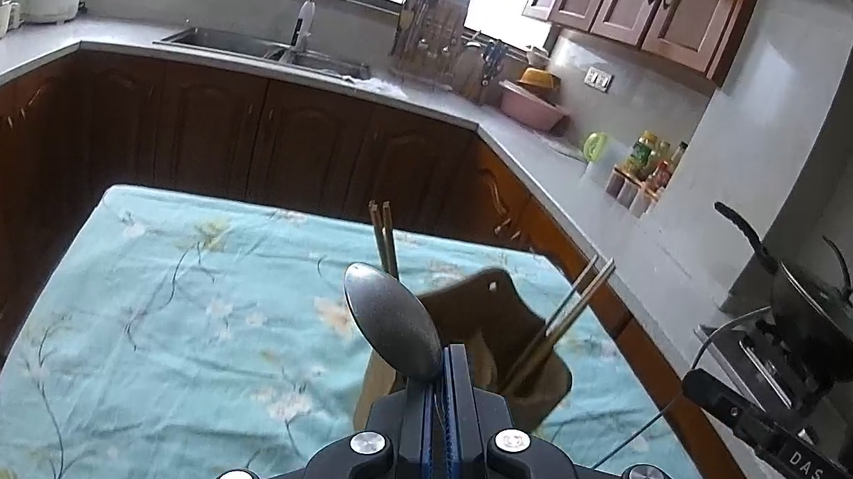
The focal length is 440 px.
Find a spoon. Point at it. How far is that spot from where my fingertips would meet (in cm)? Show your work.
Where the fingertips would meet: at (424, 363), depth ≈ 13.1 cm
Spoon: at (397, 326), depth ≈ 11.4 cm
Forward = object depth - fingertip depth = 11.4 - 13.1 = -1.7 cm
Right of the fingertips ≈ -0.7 cm
Down from the fingertips ≈ -1.5 cm
Straight-line distance = sqrt(forward^2 + right^2 + down^2) = sqrt((-1.7)^2 + (-0.7)^2 + (-1.5)^2) = 2.4 cm
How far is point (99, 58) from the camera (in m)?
1.068
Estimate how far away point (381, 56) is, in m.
1.851
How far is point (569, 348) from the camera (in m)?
0.607
